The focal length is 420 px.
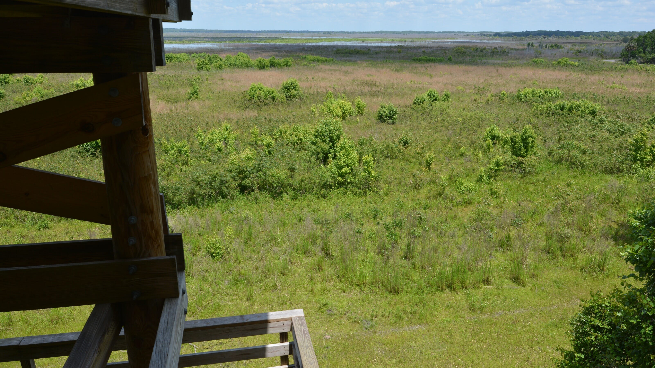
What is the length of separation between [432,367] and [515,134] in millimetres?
11408

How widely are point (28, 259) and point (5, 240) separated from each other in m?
9.67

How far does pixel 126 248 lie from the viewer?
2.05 meters

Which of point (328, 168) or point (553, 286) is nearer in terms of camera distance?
point (553, 286)

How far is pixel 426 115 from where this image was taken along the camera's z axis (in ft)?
74.1

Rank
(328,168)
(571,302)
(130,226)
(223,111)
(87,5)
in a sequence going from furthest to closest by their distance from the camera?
(223,111) > (328,168) > (571,302) > (130,226) > (87,5)

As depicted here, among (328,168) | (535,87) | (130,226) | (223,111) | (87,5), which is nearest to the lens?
(87,5)

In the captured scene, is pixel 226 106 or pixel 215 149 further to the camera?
pixel 226 106

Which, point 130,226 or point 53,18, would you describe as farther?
point 130,226

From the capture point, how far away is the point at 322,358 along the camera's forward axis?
6.62m

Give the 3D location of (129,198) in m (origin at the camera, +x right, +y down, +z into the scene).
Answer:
(-0.95, 0.07, 2.01)

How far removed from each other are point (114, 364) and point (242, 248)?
614cm

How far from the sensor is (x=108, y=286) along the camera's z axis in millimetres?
2021

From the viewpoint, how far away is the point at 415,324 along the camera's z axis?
7395 mm

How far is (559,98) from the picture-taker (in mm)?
25859

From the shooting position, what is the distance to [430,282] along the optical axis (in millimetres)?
8477

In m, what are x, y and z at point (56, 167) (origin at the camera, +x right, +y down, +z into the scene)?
(-8.82, -0.54, 13.53)

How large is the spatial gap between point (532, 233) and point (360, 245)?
4.34 m

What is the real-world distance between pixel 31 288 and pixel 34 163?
14.9m

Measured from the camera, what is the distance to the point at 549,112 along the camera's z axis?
2236 centimetres

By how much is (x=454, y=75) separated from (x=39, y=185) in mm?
41710

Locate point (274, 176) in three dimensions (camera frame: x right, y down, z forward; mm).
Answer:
(-1620, -223, 12789)

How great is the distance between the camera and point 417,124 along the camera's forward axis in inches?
819
